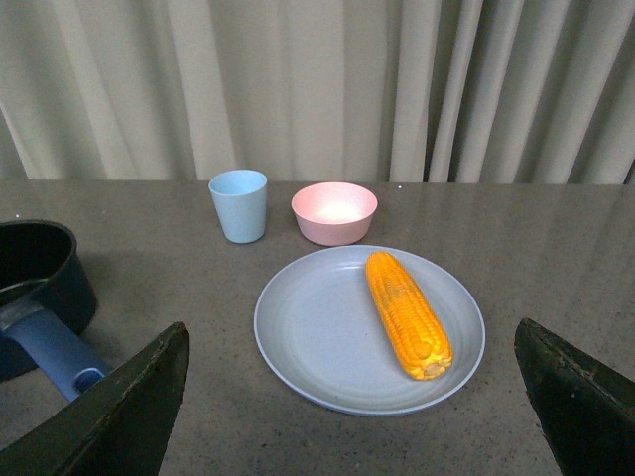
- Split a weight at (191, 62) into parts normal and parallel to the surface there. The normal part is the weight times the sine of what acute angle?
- approximately 3°
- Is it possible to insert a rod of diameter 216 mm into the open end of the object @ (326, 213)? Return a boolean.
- false
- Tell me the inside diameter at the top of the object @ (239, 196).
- approximately 70 mm
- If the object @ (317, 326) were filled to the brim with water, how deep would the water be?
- approximately 24 mm
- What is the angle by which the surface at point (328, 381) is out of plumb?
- approximately 86°
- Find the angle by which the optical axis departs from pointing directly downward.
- approximately 57°
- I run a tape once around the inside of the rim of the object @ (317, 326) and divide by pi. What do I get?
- approximately 214 mm
